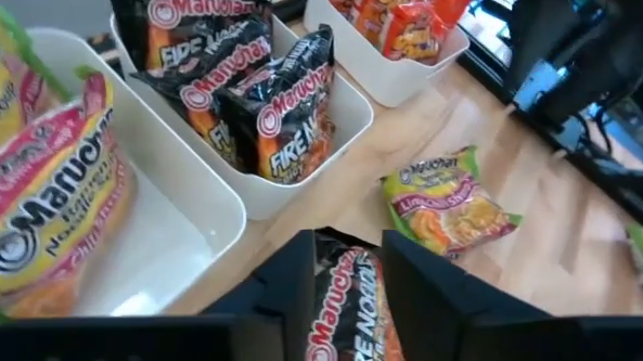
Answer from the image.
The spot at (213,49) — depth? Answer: 27.4 centimetres.
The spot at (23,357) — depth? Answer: 3.5 centimetres.
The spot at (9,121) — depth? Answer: 20.1 centimetres.
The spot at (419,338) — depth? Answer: 7.7 centimetres.
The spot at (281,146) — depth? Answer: 26.3 centimetres.
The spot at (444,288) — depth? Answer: 6.8 centimetres.
